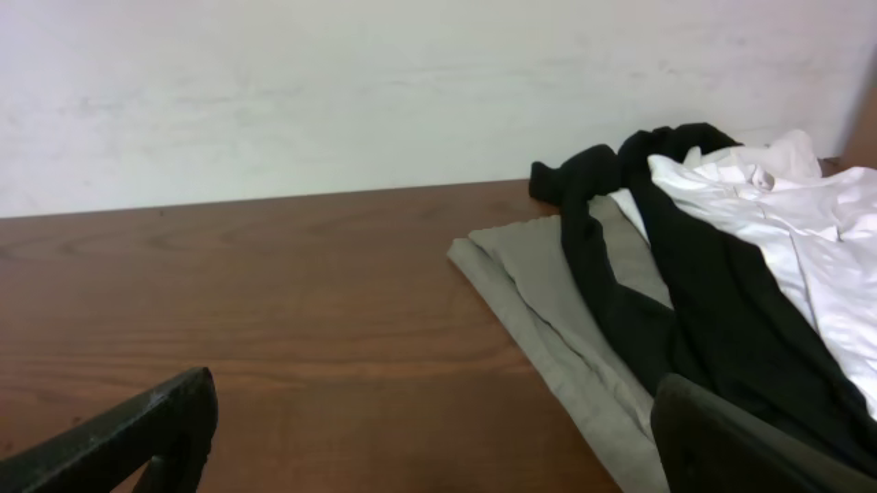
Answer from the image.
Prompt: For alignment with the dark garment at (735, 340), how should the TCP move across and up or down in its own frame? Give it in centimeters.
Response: right: 20 cm; down: 11 cm

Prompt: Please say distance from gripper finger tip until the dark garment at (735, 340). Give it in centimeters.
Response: about 29 cm

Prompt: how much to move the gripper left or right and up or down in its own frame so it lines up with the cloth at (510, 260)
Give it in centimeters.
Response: right: 7 cm; down: 11 cm

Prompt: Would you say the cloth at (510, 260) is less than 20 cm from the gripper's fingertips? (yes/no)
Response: no

